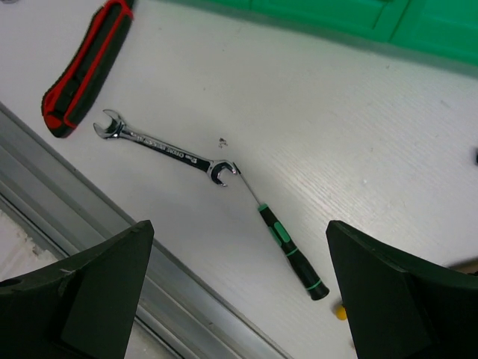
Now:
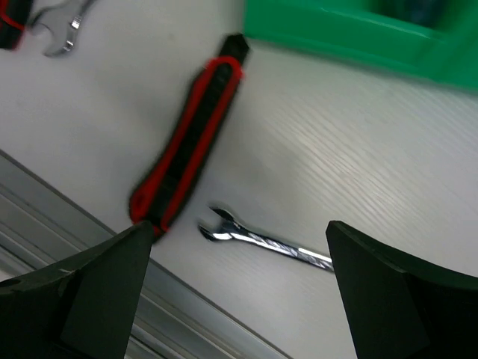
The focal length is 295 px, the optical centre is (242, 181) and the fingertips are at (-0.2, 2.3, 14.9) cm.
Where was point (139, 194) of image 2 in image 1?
[50, 94]
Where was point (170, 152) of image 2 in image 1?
[74, 64]
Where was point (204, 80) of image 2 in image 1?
[101, 15]
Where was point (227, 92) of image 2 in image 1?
[117, 22]
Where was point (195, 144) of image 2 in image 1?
[91, 58]
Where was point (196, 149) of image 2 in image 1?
[92, 62]
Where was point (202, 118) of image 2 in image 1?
[98, 40]
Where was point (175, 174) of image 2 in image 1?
[77, 80]
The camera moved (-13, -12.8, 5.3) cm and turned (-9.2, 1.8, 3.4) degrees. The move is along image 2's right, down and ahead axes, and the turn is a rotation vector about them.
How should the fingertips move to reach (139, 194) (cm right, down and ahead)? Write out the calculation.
Match in image 1: (50, 94)
Lens distortion: small
Corrected for the turn = (50, 94) rotated by (9.2, -1.8, -3.4) degrees = (17, 50)
Shift in y = 50 - 194 = -144 px
Pixels from centre = 50 - 181 = -131 px
Depth = (focal length * move down - pixels from centre * move ahead) / shift = (295 * (-12.8) - (-131) * 5.3) / (-144) = (-3776 - (-694.3)) / (-144) = -3081.7 / (-144) = 21.4 cm
Right of the camera = (x - centre x) * depth / focal length = (139 - 242) * 21.4 / 295 = -7.5 cm
Down from the camera = (y - centre y) * depth / focal length = (194 - 181) * 21.4 / 295 = 0.9 cm
From the fingertips = (right, down, depth) - fingertips = (-7.5, 0.9, 21.4) - (-0.2, 2.3, 14.9) = (-7.3, -1.4, 6.5) cm
Between the fingers? no
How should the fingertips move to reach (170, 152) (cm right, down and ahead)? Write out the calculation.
Match in image 1: (74, 64)
Lens distortion: small
Corrected for the turn = (74, 64) rotated by (9.2, -1.8, -3.4) degrees = (38, 14)
Shift in y = 14 - 152 = -138 px
Pixels from centre = 14 - 181 = -167 px
Depth = (focal length * move down - pixels from centre * move ahead) / shift = (295 * (-12.8) - (-167) * 5.3) / (-138) = (-3776 - (-885.1)) / (-138) = -2890.9 / (-138) = 20.9 cm
Right of the camera = (x - centre x) * depth / focal length = (170 - 242) * 20.9 / 295 = -5.1 cm
Down from the camera = (y - centre y) * depth / focal length = (152 - 181) * 20.9 / 295 = -2.1 cm
From the fingertips = (right, down, depth) - fingertips = (-5.1, -2.1, 20.9) - (-0.2, 2.3, 14.9) = (-4.9, -4.4, 6.0) cm
Between the fingers? no
